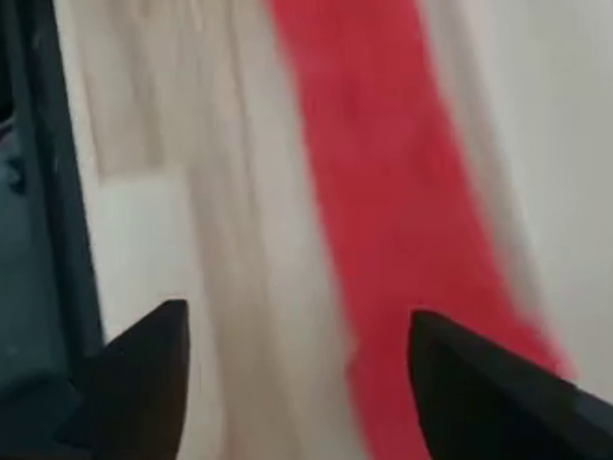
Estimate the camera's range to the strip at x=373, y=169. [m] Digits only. 0.197
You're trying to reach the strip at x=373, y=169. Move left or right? right
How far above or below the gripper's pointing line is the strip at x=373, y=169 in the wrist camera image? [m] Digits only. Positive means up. +0.004
